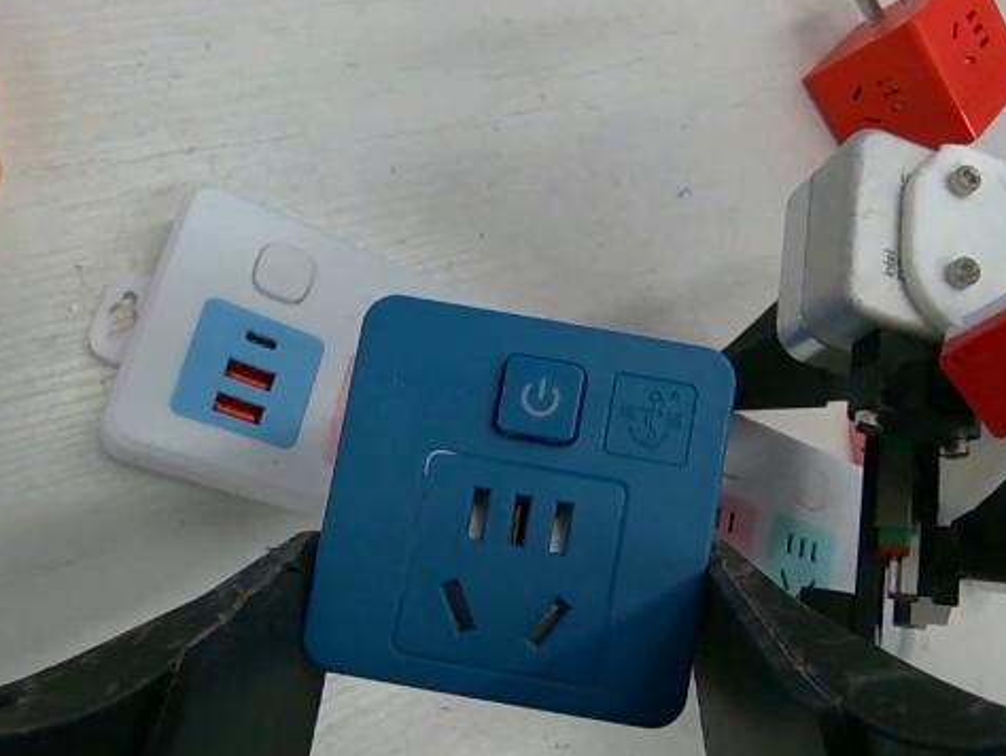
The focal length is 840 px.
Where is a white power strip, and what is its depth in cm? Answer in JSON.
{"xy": [234, 357], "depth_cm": 25.4}
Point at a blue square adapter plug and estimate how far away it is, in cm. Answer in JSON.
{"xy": [518, 527], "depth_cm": 12.9}
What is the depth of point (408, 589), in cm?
12.6
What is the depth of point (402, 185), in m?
0.287
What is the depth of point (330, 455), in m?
0.272
